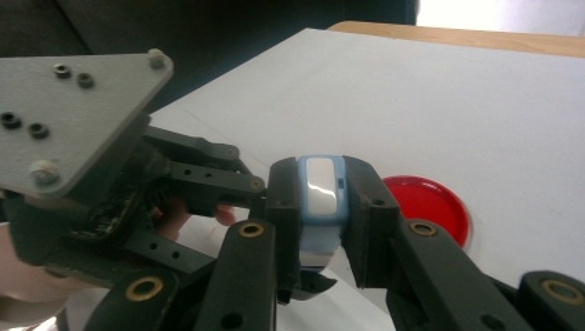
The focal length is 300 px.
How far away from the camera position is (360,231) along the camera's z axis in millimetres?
75

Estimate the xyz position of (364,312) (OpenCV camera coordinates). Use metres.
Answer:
(0.043, 0.087, 0.176)

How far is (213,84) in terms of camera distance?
48.5 centimetres

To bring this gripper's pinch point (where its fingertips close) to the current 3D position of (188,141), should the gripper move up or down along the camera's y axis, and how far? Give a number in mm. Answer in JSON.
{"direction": "up", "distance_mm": 18}

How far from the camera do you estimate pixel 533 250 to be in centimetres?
17.8

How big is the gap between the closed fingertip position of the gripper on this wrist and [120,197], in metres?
0.080

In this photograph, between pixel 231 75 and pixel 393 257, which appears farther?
pixel 231 75

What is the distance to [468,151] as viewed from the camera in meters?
0.249

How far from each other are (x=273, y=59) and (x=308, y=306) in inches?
16.26

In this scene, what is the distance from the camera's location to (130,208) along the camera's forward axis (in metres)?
0.123

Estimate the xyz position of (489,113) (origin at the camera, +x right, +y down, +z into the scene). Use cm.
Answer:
(18.3, -4.8, 27.6)

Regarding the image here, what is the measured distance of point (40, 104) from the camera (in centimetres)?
8.1

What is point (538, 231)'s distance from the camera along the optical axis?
18.5cm

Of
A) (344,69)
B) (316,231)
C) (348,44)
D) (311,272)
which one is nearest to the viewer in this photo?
(316,231)

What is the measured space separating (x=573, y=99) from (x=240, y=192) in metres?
0.303

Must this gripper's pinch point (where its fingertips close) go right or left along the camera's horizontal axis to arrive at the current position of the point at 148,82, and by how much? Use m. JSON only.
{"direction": "left", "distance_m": 0.055}

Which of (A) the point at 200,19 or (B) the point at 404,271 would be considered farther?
(A) the point at 200,19

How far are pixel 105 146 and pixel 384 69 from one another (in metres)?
0.369

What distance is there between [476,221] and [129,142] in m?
0.211

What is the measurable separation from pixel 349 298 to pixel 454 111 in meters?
0.212

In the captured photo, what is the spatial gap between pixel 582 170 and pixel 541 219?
5.8cm

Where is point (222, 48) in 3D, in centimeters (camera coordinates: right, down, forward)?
(-26.9, -45.2, 116.3)

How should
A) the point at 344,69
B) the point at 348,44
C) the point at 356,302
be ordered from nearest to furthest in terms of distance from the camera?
1. the point at 356,302
2. the point at 344,69
3. the point at 348,44

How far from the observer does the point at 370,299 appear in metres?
0.180

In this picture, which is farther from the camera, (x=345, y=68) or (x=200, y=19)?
(x=200, y=19)

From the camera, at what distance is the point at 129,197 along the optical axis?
0.123 m

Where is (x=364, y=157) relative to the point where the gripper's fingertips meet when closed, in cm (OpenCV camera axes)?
(5.8, -1.3, 16.2)
